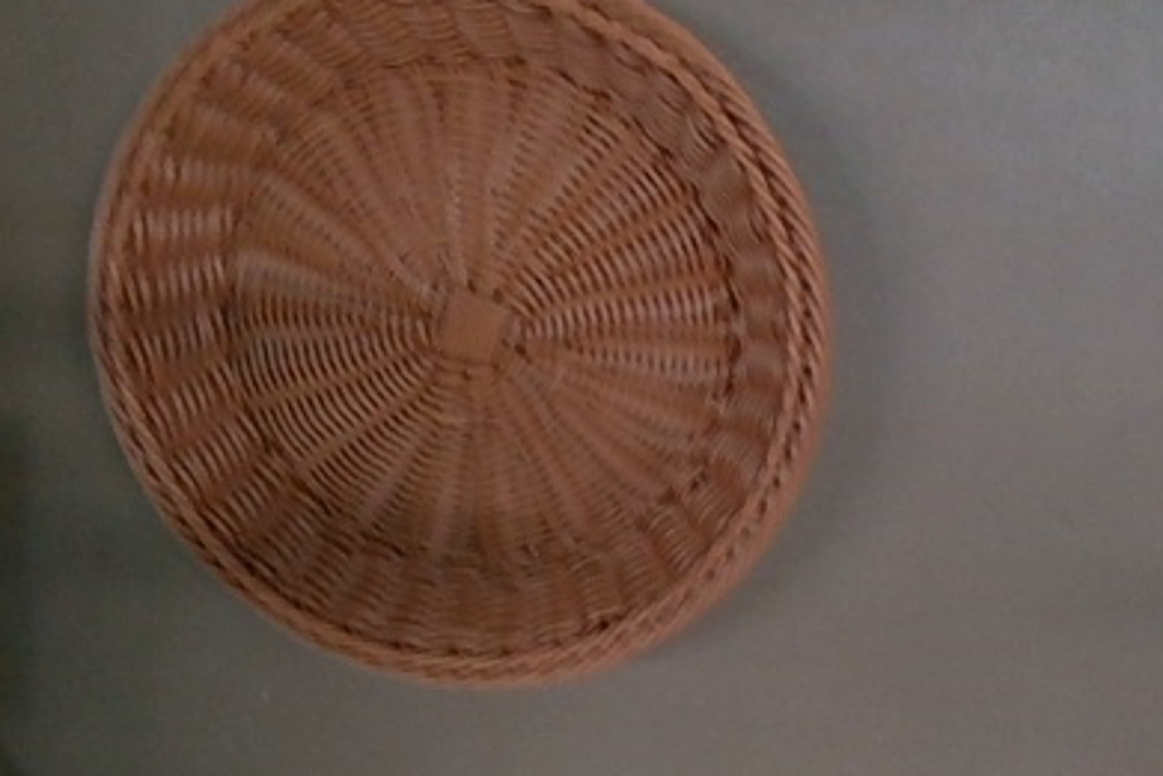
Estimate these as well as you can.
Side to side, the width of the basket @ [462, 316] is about 29.1 centimetres.
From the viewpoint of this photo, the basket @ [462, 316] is 49.6 centimetres away.
